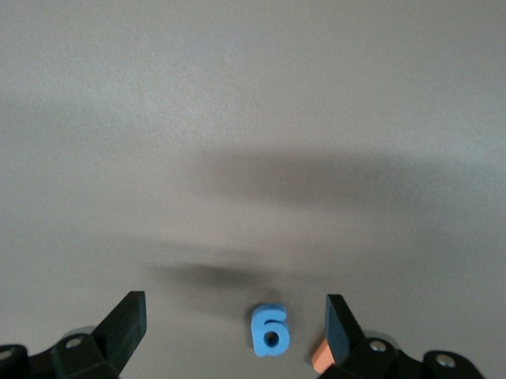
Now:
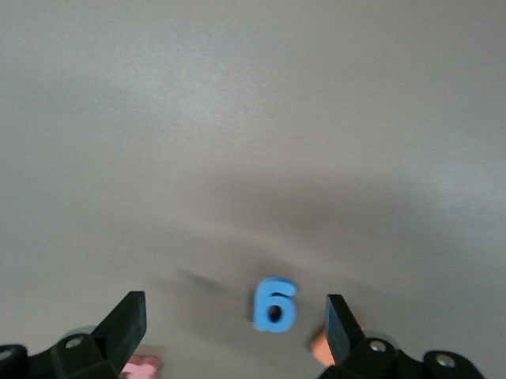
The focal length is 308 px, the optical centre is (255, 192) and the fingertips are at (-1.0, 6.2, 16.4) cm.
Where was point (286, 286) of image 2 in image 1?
[279, 312]
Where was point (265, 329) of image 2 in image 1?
[264, 354]
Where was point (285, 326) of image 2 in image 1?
[283, 348]
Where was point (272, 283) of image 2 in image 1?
[265, 312]
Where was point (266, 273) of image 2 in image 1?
[258, 301]
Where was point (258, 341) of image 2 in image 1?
[259, 365]
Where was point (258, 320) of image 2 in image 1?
[257, 346]
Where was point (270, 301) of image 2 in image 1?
[265, 327]
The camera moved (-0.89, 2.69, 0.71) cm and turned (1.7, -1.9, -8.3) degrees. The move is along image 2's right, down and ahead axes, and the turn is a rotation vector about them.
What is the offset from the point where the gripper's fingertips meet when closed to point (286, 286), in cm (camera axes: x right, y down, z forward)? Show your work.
Match in image 1: (279, 312)
Lens distortion: small
Corrected for the turn = (279, 312) rotated by (-1.7, 1.9, 8.3) degrees = (271, 326)
Disparity in y = 326 − 286 = 40 px
Pixels from centre = 326 − 192 = 134 px
Depth = (focal length × move down − pixels from centre × move ahead) / disparity = (308 × 2.69 − 134 × 0.71) / 40 = (828.52 − 95.14) / 40 = 733.38 / 40 = 18.3 cm
Right of the camera = (x − centre x) × depth / focal length = (286 − 255) × 18.3 / 308 = 1.8 cm
Down from the camera = (y − centre y) × depth / focal length = (286 − 192) × 18.3 / 308 = 5.6 cm
Offset = (right, down, depth) − fingertips = (1.8, 5.6, 18.3) − (-1.0, 6.2, 16.4) = (2.8, -0.6, 1.9) cm
Between the fingers? no
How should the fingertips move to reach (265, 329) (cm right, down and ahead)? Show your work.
Match in image 1: (264, 354)
Lens distortion: small
Corrected for the turn = (264, 354) rotated by (-1.7, 1.9, 8.3) degrees = (250, 366)
Disparity in y = 366 − 329 = 37 px
Pixels from centre = 366 − 192 = 174 px
Depth = (focal length × move down − pixels from centre × move ahead) / disparity = (308 × 2.69 − 174 × 0.71) / 37 = (828.52 − 123.54) / 37 = 704.98 / 37 = 19.1 cm
Right of the camera = (x − centre x) × depth / focal length = (265 − 255) × 19.1 / 308 = 0.6 cm
Down from the camera = (y − centre y) × depth / focal length = (329 − 192) × 19.1 / 308 = 8.5 cm
Offset = (right, down, depth) − fingertips = (0.6, 8.5, 19.1) − (-1.0, 6.2, 16.4) = (1.6, 2.3, 2.7) cm
Between the fingers? no
